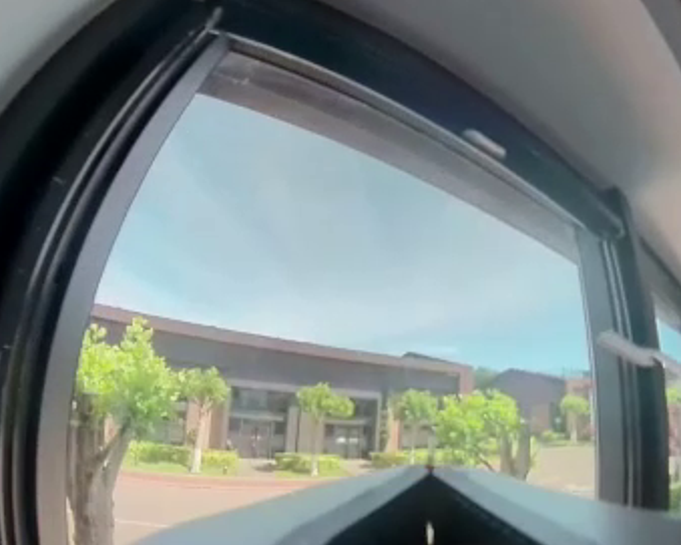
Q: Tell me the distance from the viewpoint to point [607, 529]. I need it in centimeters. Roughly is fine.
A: around 4 cm
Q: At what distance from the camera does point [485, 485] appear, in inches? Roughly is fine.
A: around 3 in
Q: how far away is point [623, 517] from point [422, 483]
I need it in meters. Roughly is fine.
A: around 0.06 m
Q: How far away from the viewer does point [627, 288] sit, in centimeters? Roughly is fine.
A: around 43 cm
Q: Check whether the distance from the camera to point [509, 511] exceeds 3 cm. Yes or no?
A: yes
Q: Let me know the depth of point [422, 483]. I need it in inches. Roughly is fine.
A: around 3 in
